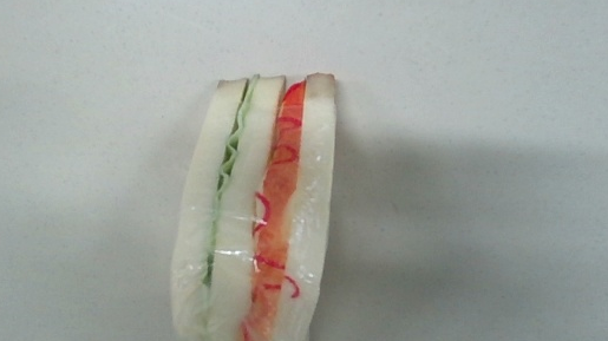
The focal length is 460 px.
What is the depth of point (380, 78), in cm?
18.2
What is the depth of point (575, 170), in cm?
18.7
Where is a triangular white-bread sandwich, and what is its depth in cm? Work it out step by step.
Location: (255, 205)
Opposite edges: (172, 257), (319, 281)
Size in the image = √((319 − 172)² + (281 − 257)²) = 149 px
True size ≈ 4.6 cm
Distance from the camera = focal length × true size / size in the image = 460 × 4.6 / 149 = 14.2 cm
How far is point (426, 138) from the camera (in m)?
0.19
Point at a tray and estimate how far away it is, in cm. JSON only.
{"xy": [64, 56], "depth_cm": 18.9}
